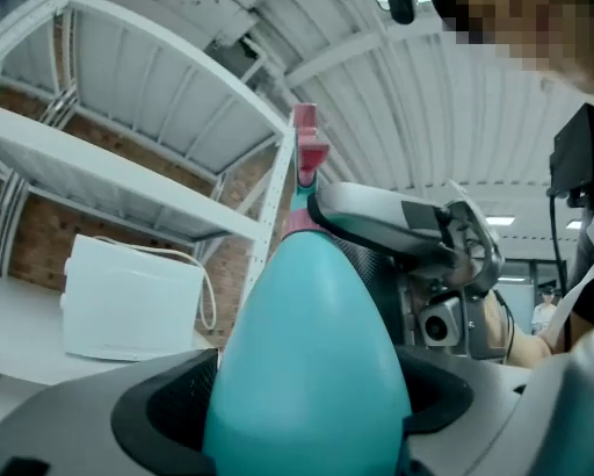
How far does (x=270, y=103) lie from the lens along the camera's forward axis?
3.831ft

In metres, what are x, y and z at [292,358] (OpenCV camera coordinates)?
(-0.002, 0.045, 0.056)

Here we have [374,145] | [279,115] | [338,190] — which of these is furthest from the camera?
[374,145]

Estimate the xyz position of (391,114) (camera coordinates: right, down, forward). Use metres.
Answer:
(0.850, -1.155, 1.358)

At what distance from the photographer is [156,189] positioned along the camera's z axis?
309 millimetres

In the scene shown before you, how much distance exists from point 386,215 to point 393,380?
0.076 meters

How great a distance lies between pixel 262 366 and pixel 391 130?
2.077 meters

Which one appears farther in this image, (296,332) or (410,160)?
(410,160)

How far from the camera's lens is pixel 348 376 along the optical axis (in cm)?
5.1

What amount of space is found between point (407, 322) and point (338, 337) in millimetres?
103

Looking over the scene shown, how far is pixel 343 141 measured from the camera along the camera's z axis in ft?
5.913

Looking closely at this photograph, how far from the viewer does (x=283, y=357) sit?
5.7 cm

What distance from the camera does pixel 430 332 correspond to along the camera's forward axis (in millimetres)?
98

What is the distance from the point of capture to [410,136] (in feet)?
4.918

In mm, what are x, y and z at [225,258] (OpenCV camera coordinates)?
(-485, 131, 1138)

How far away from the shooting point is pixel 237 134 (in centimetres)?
70.8

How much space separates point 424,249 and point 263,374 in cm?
10.9

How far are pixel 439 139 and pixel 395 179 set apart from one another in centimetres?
79.3

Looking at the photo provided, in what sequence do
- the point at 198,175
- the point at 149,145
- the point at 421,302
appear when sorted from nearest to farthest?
the point at 421,302 → the point at 149,145 → the point at 198,175

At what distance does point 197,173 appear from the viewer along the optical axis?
980 millimetres

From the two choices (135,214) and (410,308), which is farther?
(135,214)

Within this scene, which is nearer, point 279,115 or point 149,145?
point 149,145

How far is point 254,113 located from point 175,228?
23.91 inches
